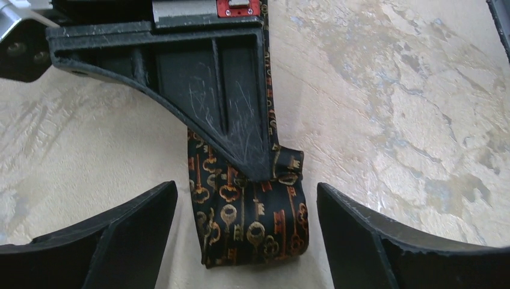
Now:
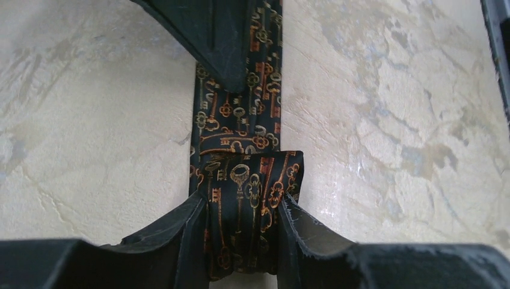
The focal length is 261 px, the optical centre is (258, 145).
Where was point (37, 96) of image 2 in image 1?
[42, 148]
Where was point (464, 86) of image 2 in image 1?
[487, 108]
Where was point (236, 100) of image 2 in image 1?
moved
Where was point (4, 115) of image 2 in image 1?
[9, 171]
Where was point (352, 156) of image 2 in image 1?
[370, 194]
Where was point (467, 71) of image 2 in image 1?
[488, 92]
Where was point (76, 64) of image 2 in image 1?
[81, 113]
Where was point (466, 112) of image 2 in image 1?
[493, 137]
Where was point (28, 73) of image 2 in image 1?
[34, 125]
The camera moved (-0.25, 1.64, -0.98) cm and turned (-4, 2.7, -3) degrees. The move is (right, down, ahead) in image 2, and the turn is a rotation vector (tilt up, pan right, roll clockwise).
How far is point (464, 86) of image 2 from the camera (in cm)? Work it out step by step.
Match in image 1: (487, 108)
Lens distortion: small
With the camera's turn undone = (487, 108) rotated by (4, -2.7, 3) degrees = (470, 102)
Shift in y = 102 - 86 = 16 px
Pixels from centre = 102 - 145 = -43 px
Depth = (focal length * move down - pixels from centre * move ahead) / shift = (261 * 1.64 - (-43) * (-0.98)) / 16 = (428.04 - 42.14) / 16 = 385.9 / 16 = 24.1 cm
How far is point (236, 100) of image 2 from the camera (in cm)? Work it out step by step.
Match in image 1: it moved, so can't triangulate
Estimated depth ≈ 19.0 cm
